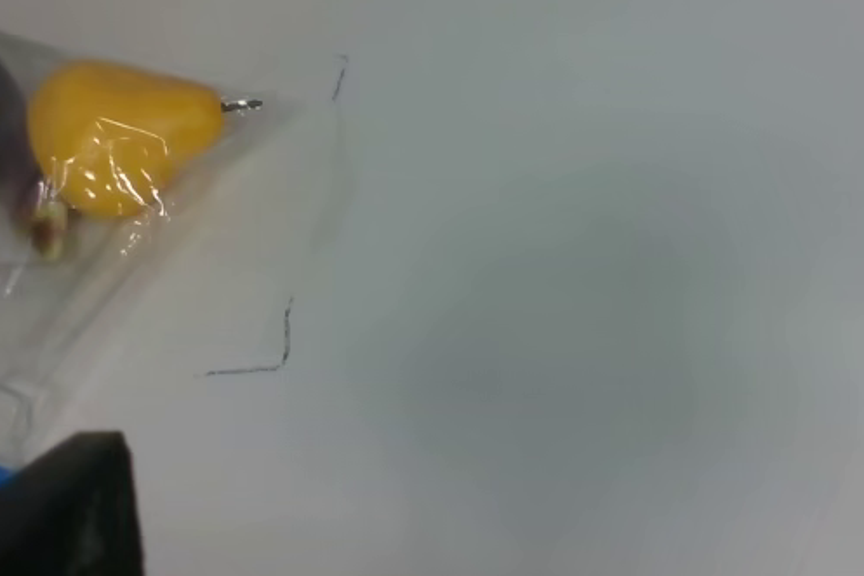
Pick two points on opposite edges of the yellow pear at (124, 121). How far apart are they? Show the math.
Actual span ~ 7.5 cm
Opposite edges: (102, 217), (137, 68)
Apparent span = sqrt((137 - 102)**2 + (217 - 68)**2) = 153 px
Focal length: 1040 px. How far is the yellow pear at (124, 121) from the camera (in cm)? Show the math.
Depth = focal length * actual span / apparent span = 1040 * 7.5 / 153 = 51.0 cm
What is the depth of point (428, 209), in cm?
51.6
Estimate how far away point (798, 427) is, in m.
0.420
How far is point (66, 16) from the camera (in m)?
0.652
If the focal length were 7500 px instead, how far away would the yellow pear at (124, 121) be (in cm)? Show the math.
Depth = focal length * actual span / apparent span = 7500 * 7.5 / 153 = 367.6 cm
